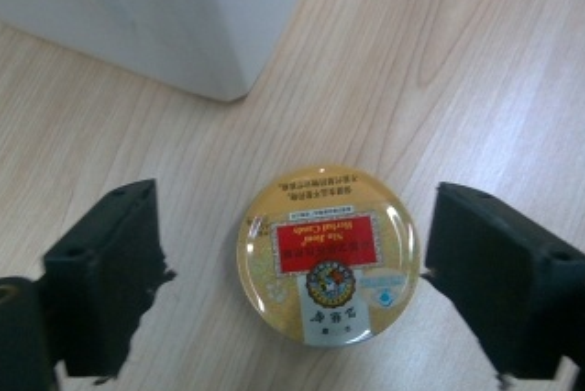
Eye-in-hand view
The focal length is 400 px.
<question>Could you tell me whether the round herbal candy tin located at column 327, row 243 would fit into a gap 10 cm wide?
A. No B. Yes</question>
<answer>B</answer>
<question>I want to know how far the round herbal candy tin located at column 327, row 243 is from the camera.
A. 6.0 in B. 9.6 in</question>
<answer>A</answer>
